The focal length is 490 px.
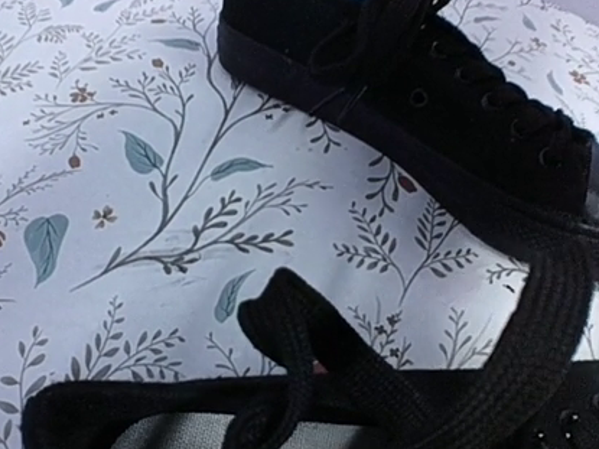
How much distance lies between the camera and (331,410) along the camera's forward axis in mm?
95

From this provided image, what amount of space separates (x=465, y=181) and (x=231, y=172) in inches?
3.94

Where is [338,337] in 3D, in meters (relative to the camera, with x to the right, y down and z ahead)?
(0.008, 0.022, 0.094)

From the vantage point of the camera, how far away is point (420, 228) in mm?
208

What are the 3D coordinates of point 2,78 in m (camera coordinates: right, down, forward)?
(-0.170, -0.087, 0.240)

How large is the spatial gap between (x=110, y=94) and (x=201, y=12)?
0.101 meters

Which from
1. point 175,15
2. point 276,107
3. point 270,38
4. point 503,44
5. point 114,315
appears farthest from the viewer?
point 503,44

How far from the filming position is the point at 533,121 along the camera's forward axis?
18.6cm

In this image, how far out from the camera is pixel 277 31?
21.8 cm

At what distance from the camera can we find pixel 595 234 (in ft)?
0.581

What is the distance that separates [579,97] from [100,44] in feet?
1.054

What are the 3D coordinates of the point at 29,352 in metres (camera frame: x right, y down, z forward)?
(-0.094, 0.044, 0.150)

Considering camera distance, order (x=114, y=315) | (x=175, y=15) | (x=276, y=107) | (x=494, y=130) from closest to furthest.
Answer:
1. (x=114, y=315)
2. (x=494, y=130)
3. (x=276, y=107)
4. (x=175, y=15)

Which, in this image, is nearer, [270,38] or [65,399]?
[65,399]

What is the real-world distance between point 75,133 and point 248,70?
9.1 centimetres

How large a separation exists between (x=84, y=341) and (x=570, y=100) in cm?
32.7

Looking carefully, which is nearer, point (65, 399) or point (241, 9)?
point (65, 399)

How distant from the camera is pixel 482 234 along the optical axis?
20.5cm

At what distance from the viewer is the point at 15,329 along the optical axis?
6.06 inches

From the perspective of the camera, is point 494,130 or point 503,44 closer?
point 494,130

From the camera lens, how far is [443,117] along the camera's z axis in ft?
0.640

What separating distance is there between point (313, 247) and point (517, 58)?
0.240m

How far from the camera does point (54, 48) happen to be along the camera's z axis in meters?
0.261
